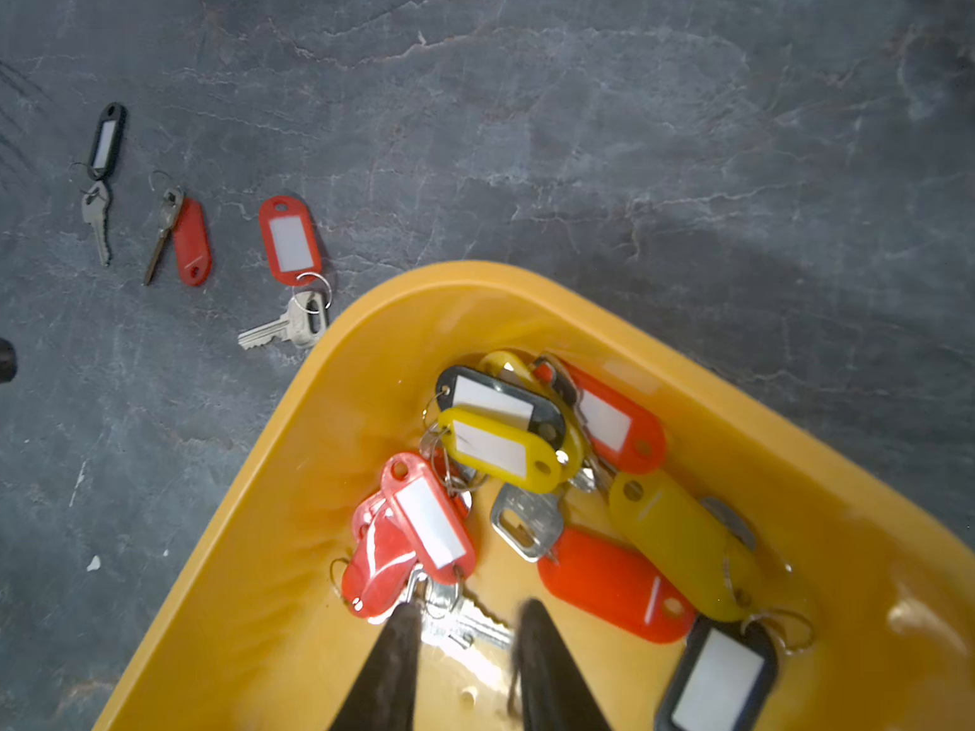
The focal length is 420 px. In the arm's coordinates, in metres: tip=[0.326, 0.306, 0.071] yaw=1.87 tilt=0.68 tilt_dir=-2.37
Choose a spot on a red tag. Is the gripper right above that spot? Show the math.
Red tag: at (289, 236)
Going straight down, the gripper lands at: (526, 549)
Gap right in the picture ~ -0.110 m
Gap up in the picture ~ 0.120 m
Picture right, in the arm's axes = (cos(yaw), sin(yaw)) = (cos(1.87), sin(1.87)) = (-0.295, 0.956)
Picture up, in the arm's axes = (-sin(yaw), cos(yaw)) = (-0.956, -0.295)
Move = gap right * picture right + gap up * picture up = -0.110 * (-0.295, 0.956) + 0.120 * (-0.956, -0.295) = (-0.082, -0.141) m
Goal = tip + move = (0.326, 0.306) + (-0.082, -0.141) = (0.244, 0.165) m
Distance to move = sqrt((-0.082)**2 + (-0.141)**2) = 0.163 m
Lined up (within 0.02 m)? 0.163 >= 0.02, so no
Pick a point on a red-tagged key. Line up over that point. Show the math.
Red-tagged key: at (596, 575)
Going straight down, the gripper lands at: (526, 549)
Gap right in the picture ~ 0.022 m
Gap up in the picture ~ -0.006 m
Picture right, in the arm's axes = (cos(yaw), sin(yaw)) = (cos(1.87), sin(1.87)) = (-0.295, 0.956)
Picture up, in the arm's axes = (-sin(yaw), cos(yaw)) = (-0.956, -0.295)
Move = gap right * picture right + gap up * picture up = 0.022 * (-0.295, 0.956) + (-0.006) * (-0.956, -0.295) = (-0.001, 0.023) m
Goal = tip + move = (0.326, 0.306) + (-0.001, 0.023) = (0.325, 0.329) m
Distance to move = sqrt((-0.001)**2 + 0.023**2) = 0.023 m
Already lined up (within 0.02 m)? 0.023 >= 0.02, so no
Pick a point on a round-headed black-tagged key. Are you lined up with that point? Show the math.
Round-headed black-tagged key: at (465, 389)
Going straight down, the gripper lands at: (526, 549)
Gap right in the picture ~ -0.019 m
Gap up in the picture ~ 0.051 m
Picture right, in the arm's axes = (cos(yaw), sin(yaw)) = (cos(1.87), sin(1.87)) = (-0.295, 0.956)
Picture up, in the arm's axes = (-sin(yaw), cos(yaw)) = (-0.956, -0.295)
Move = gap right * picture right + gap up * picture up = -0.019 * (-0.295, 0.956) + 0.051 * (-0.956, -0.295) = (-0.043, -0.033) m
Goal = tip + move = (0.326, 0.306) + (-0.043, -0.033) = (0.283, 0.273) m
Distance to move = sqrt((-0.043)**2 + (-0.033)**2) = 0.054 m
Lined up (within 0.02 m)? 0.054 >= 0.02, so no
